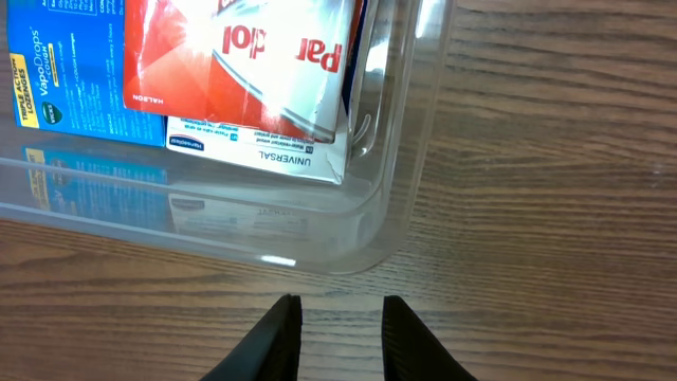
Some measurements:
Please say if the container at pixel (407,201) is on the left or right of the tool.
right
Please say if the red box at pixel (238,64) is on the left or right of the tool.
left
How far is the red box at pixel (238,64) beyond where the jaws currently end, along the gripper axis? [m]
0.076 m
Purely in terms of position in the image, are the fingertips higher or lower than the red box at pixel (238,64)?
lower
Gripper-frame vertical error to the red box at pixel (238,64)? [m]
up by 0.060 m
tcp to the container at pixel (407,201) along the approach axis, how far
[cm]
9.8 cm
